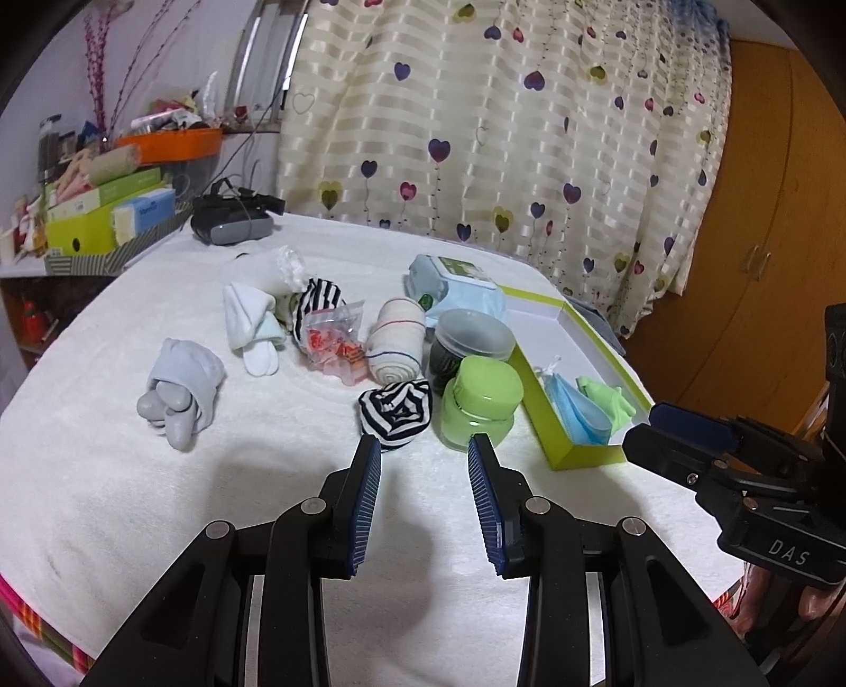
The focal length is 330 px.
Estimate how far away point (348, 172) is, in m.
0.67
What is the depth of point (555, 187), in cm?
79.8
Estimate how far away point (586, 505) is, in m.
0.22
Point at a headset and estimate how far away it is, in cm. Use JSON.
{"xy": [233, 221], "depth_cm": 42.0}
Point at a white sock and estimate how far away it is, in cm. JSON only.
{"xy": [252, 327], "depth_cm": 22.7}
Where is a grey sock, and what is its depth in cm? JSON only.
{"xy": [182, 382], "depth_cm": 17.1}
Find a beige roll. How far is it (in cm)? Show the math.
Location: (396, 340)
Edge pixels: (365, 341), (423, 341)
Size in pixels = 423 - 365 = 58 px
Physical size ≈ 4.9 cm
Depth = focal length * physical size / size in pixels = 330 * 4.9 / 58 = 27.9 cm
